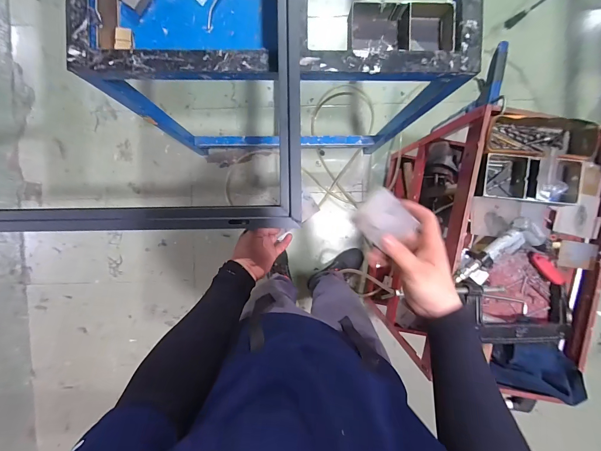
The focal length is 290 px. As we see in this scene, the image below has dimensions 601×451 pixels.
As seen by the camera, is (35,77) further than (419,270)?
Yes

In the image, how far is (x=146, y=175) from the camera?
1.389 metres

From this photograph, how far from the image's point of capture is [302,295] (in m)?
1.414

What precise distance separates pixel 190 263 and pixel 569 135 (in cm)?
141.8

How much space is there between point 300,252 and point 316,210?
850 mm

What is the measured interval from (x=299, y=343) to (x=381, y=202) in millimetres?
236

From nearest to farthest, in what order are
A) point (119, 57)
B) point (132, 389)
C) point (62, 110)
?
1. point (132, 389)
2. point (119, 57)
3. point (62, 110)

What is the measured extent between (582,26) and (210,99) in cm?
181.2

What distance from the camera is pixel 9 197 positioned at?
1.399 m

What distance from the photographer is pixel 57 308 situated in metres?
1.396

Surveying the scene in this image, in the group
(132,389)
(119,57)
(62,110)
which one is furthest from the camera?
(62,110)

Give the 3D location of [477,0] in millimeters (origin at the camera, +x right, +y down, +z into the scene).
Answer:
(346, -443, 586)

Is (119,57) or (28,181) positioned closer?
(119,57)

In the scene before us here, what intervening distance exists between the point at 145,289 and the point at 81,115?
0.878 metres

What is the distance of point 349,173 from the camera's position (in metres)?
1.406

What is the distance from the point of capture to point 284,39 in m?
0.459

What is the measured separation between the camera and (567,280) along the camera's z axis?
2.537 ft

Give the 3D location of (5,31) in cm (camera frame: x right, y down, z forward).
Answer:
(-141.2, -93.0, 135.5)

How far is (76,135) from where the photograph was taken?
52.97 inches

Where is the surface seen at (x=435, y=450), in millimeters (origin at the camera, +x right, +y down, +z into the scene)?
(118, 198, 266)

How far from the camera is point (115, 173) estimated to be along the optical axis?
54.09 inches

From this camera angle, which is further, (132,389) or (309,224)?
(309,224)

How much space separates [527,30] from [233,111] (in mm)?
1456
